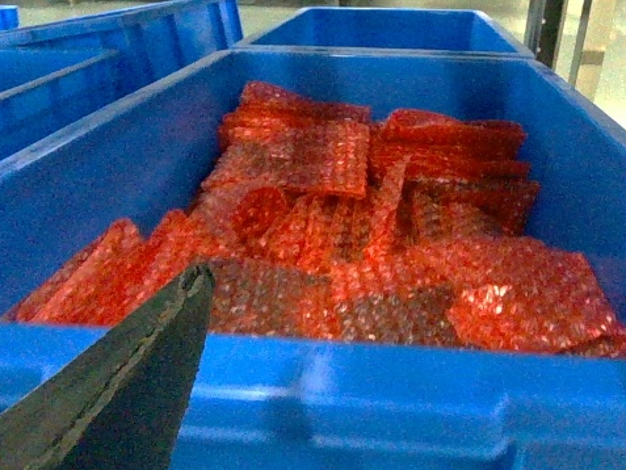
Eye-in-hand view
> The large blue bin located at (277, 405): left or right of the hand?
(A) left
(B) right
(A) left
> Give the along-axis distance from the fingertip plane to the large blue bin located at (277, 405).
1.0 centimeters
